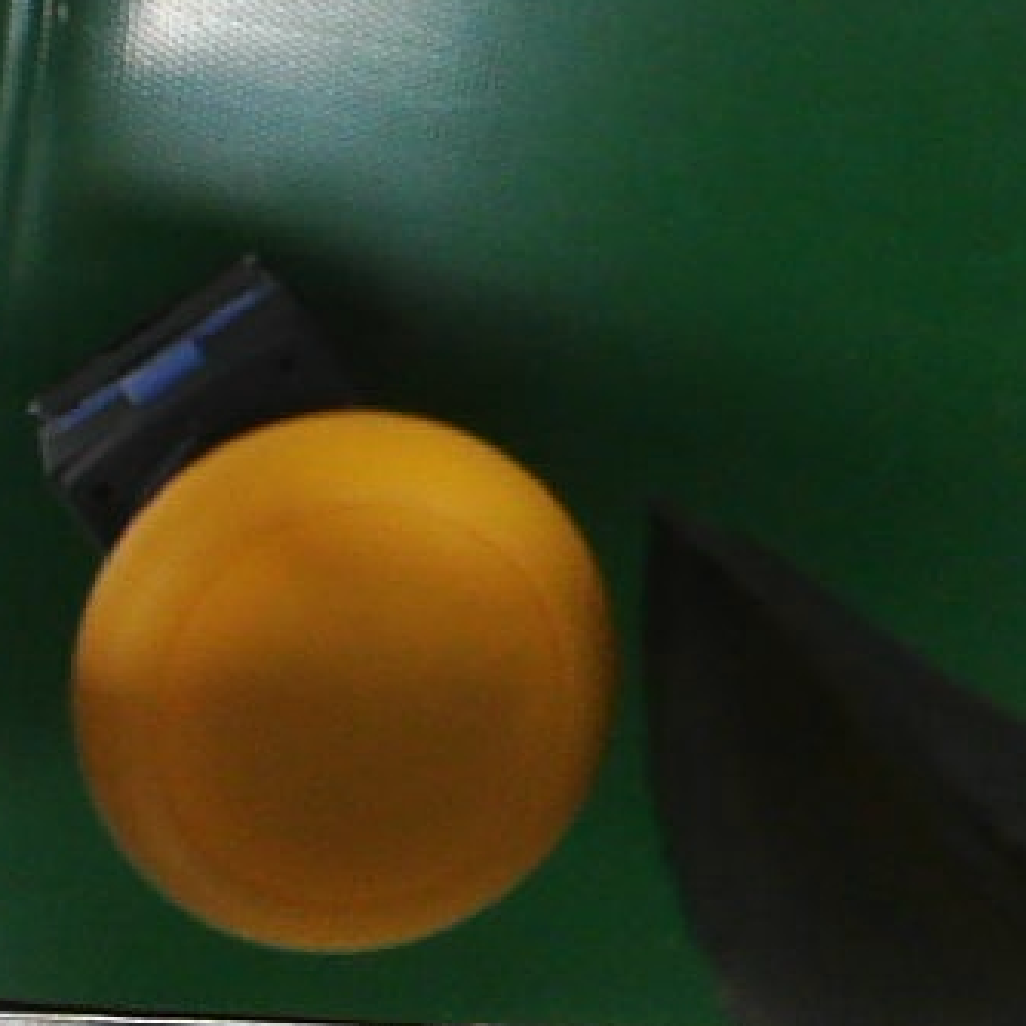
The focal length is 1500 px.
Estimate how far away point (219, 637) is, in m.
0.116
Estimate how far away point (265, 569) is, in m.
0.116
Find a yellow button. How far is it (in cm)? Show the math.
Location: (348, 658)
Endpoints: (75, 681), (612, 681)
Apparent size = 612 - 75 = 537 px
Actual size ≈ 4.3 cm
Depth = focal length * actual size / apparent size = 1500 * 4.3 / 537 = 12.0 cm
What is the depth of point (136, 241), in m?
0.172
